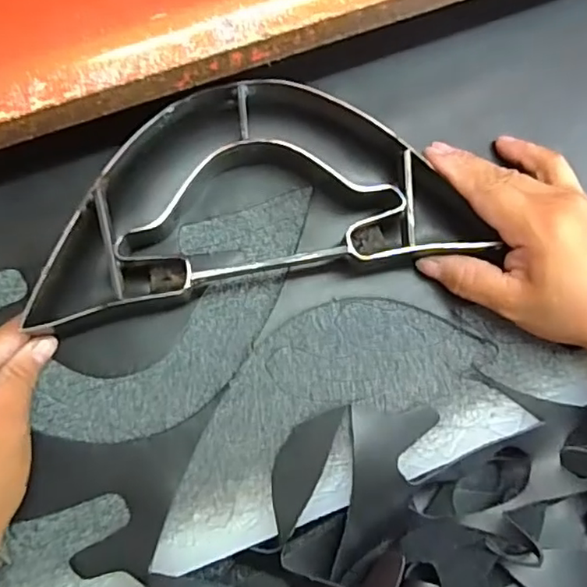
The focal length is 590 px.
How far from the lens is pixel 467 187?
0.327 m

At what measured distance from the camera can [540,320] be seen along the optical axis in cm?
32.5

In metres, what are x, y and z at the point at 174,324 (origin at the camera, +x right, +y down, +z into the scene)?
(-0.070, 0.018, 0.344)

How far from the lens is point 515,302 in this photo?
0.327m

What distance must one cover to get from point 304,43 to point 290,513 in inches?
10.23

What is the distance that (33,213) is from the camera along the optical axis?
345 mm

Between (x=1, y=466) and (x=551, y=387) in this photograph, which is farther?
(x=551, y=387)

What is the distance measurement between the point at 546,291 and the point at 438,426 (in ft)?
0.323

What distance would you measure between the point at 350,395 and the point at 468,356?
7.6 centimetres

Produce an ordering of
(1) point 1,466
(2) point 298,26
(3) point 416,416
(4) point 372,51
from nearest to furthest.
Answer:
(1) point 1,466, (2) point 298,26, (3) point 416,416, (4) point 372,51

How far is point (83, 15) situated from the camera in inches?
10.98

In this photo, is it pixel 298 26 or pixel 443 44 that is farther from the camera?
pixel 443 44

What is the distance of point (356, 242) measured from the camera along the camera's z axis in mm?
342

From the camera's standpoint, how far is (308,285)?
357mm

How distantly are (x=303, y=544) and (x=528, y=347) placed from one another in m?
0.181

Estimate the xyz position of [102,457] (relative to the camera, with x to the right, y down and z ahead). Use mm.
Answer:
(-109, 93, 335)

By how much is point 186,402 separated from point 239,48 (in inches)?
7.69

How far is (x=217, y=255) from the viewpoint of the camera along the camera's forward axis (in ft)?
1.163

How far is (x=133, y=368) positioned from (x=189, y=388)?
0.034 metres

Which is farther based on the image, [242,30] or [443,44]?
[443,44]

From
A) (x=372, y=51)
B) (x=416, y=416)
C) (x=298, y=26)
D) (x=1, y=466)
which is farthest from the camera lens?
(x=372, y=51)

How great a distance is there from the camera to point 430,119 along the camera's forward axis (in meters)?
0.377

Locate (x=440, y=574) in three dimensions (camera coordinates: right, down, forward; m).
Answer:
(0.083, 0.158, 0.330)
